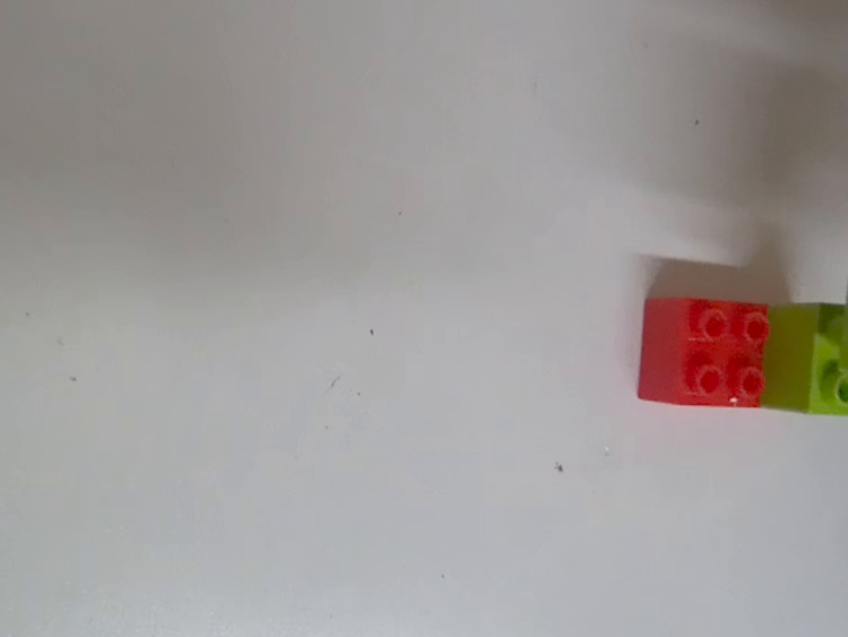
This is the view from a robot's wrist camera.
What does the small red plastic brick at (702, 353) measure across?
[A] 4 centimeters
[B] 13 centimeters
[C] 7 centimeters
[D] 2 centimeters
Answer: [A] 4 centimeters
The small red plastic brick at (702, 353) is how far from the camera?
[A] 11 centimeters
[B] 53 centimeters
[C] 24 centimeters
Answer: [C] 24 centimeters
